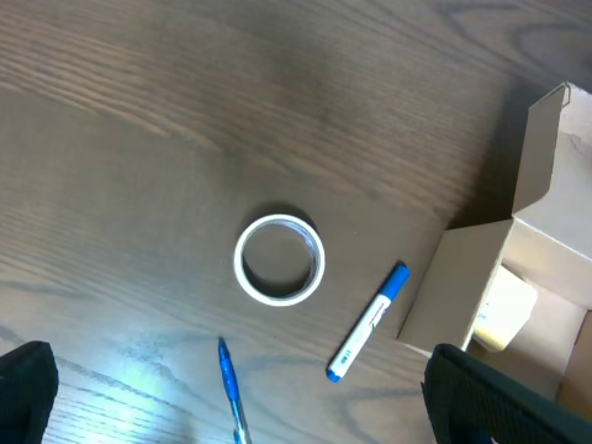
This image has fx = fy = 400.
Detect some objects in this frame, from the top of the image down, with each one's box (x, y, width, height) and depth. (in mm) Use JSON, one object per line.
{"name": "white tape roll", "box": [233, 215, 93, 92], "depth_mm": 400}
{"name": "blue and white marker", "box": [327, 264, 84, 118], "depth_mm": 410}
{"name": "blue pen", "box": [218, 338, 32, 106], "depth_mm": 401}

